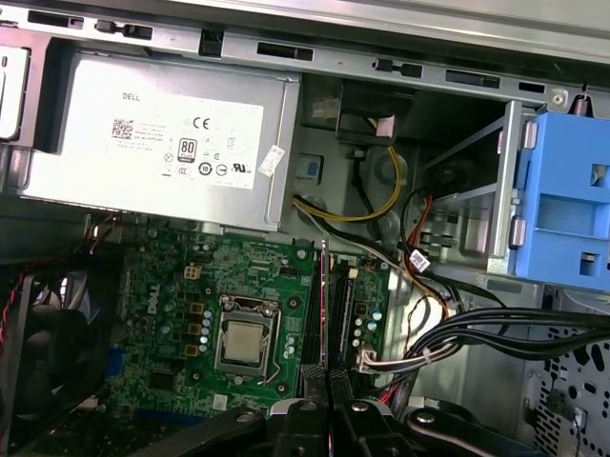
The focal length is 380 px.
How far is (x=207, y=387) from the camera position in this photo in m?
0.326

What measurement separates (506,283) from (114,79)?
28.7 cm

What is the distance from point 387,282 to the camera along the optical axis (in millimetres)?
330

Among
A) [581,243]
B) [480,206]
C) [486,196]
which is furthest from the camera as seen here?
[480,206]

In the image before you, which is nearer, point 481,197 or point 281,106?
point 281,106

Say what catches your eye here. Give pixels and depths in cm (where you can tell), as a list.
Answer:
- processor socket [242,343]: 32.3 cm
- ram [323,305]
- grey power supply [152,133]: 19.0 cm

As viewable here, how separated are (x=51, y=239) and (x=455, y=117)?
0.857ft

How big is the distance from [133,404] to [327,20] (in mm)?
331

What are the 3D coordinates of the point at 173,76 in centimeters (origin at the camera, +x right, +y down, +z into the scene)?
(-6.5, -7.9, 19.0)

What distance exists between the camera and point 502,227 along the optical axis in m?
0.183

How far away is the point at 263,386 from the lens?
326mm

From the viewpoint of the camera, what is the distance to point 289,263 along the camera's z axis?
0.330 m

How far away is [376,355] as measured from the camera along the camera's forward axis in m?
0.319

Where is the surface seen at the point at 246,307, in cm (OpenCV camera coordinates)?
(-4.9, 6.4, 32.5)

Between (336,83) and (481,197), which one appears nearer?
(336,83)

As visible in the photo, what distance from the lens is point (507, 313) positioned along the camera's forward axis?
246mm

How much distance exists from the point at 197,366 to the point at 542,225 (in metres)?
0.280

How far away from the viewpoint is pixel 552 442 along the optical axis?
31.5cm
